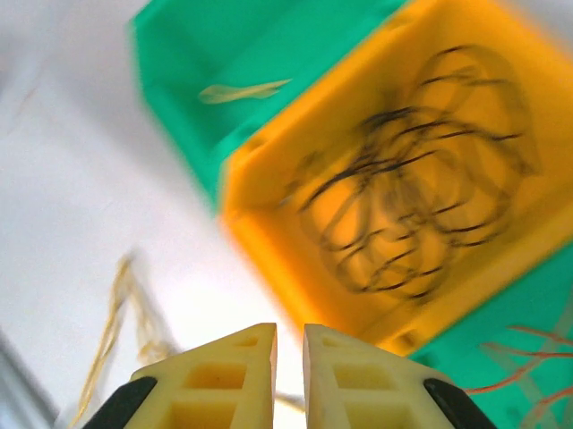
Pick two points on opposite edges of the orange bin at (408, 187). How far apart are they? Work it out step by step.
Actual size ≈ 12.2 cm
Edges: (339, 63), (501, 289)
Size in the image = √((501 − 339)² + (289 − 63)²) = 278 px
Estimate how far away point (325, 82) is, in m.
0.170
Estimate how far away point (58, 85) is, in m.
0.345
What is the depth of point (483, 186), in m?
0.209
